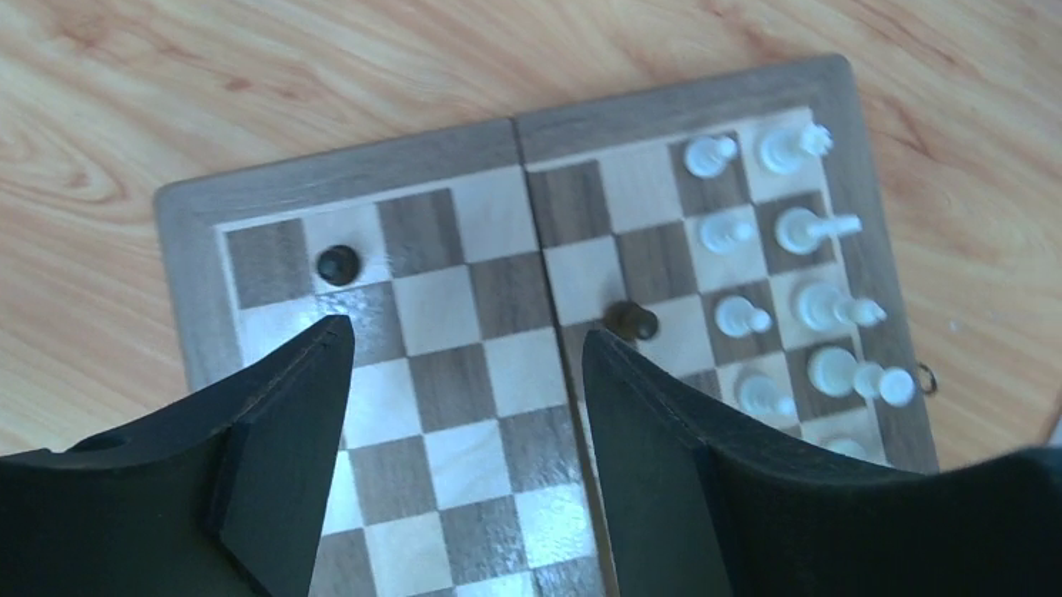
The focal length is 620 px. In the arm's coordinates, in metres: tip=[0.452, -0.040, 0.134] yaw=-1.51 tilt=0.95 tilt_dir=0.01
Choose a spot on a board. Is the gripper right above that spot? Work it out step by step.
Board: pixel (184, 270)
Spot straight below the gripper: (451, 324)
Gap right in the image: about -0.103 m
Gap up in the image: about 0.019 m
Image right, in the arm's axes = (cos(yaw), sin(yaw)) = (cos(-1.51), sin(-1.51)) = (0.061, -0.998)
Image up, in the arm's axes = (-sin(yaw), cos(yaw)) = (0.998, 0.061)
Move = gap right * image right + gap up * image up = -0.103 * (0.061, -0.998) + 0.019 * (0.998, 0.061) = (0.013, 0.104) m
Target = tip + move = (0.452, -0.040) + (0.013, 0.104) = (0.465, 0.064) m
Length of the move = sqrt(0.013^2 + 0.104^2) = 0.105 m
Lined up (within 0.02 m)? 0.105 >= 0.02, so no
